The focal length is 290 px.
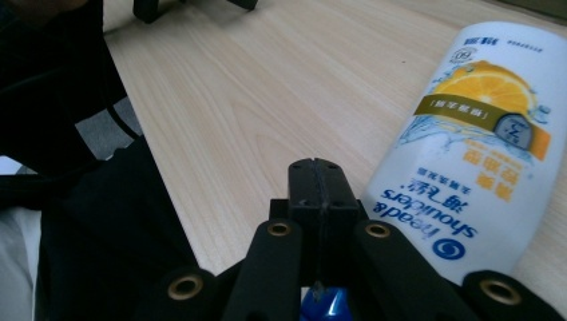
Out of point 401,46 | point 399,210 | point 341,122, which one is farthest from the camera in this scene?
point 401,46

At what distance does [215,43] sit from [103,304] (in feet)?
0.78

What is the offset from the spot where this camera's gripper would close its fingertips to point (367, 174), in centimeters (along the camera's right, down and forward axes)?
(3.6, 0.1, 4.4)

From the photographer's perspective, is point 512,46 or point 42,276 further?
point 42,276

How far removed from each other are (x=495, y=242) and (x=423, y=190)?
0.03 metres

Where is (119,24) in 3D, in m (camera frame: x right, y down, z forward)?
(-0.203, -0.169, 0.359)

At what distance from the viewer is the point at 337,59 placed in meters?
0.21

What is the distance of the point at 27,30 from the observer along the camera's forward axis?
29.3cm

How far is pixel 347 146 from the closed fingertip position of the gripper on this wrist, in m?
0.07

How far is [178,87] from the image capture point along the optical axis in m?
0.25

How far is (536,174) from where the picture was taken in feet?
0.36

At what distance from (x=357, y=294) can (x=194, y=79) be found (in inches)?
8.97

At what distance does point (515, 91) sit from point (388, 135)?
6.0cm

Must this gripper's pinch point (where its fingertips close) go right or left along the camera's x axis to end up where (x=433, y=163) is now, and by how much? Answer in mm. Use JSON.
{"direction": "right", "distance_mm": 49}

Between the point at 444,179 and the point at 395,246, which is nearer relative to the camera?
the point at 395,246

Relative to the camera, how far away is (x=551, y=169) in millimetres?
112

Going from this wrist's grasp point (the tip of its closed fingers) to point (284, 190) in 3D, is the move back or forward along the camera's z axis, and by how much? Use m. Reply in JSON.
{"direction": "forward", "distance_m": 0.052}

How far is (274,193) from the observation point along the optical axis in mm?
166

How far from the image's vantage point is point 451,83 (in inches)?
5.16

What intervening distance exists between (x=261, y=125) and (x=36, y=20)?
0.28m

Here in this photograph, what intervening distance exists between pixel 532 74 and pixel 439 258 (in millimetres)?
94

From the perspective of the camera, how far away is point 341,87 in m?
0.20

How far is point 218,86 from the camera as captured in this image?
0.768 feet

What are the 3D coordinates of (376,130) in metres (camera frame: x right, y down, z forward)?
(0.055, -0.018, 0.170)

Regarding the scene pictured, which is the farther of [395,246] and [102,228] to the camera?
[102,228]

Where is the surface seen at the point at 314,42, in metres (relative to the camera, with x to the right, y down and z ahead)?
(0.025, -0.094, 0.232)

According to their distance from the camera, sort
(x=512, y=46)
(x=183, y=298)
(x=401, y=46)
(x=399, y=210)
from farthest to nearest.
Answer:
1. (x=401, y=46)
2. (x=512, y=46)
3. (x=399, y=210)
4. (x=183, y=298)
